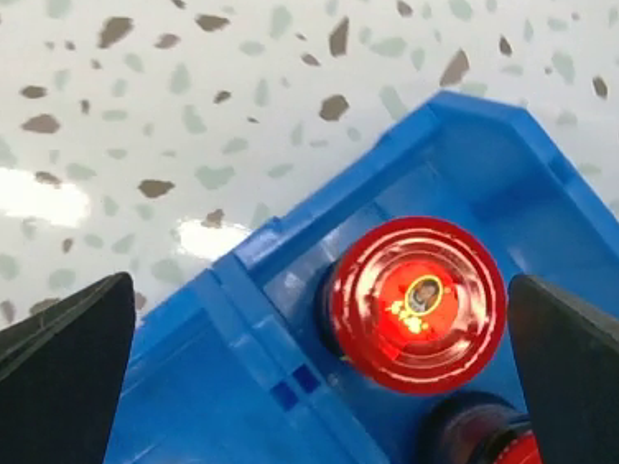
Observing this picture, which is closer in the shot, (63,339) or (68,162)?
(63,339)

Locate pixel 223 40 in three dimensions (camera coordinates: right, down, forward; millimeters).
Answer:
(-53, -117, 392)

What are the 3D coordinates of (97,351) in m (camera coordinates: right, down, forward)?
(-0.042, 0.023, 0.129)

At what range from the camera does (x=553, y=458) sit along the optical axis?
0.120m

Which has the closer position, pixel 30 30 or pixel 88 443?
pixel 88 443

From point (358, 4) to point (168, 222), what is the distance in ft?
0.584

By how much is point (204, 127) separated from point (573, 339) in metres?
0.308

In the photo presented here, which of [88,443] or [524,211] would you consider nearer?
[88,443]

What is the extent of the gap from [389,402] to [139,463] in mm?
141

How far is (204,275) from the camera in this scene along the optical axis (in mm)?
315

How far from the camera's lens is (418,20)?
40.0cm

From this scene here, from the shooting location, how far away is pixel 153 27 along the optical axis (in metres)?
0.391

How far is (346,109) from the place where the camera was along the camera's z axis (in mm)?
391

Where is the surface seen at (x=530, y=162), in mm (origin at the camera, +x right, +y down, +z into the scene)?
(98, -31, 282)

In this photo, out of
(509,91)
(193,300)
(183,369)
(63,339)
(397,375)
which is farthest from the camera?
(509,91)

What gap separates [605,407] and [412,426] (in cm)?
28.1

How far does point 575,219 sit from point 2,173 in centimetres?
31.1

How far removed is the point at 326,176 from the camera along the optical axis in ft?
1.264

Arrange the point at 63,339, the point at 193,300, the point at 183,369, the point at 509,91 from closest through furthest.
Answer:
the point at 63,339
the point at 193,300
the point at 183,369
the point at 509,91

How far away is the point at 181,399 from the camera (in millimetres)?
363

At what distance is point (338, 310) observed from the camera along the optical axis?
240 millimetres

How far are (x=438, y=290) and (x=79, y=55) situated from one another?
0.882 ft

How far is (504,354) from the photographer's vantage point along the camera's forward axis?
374mm
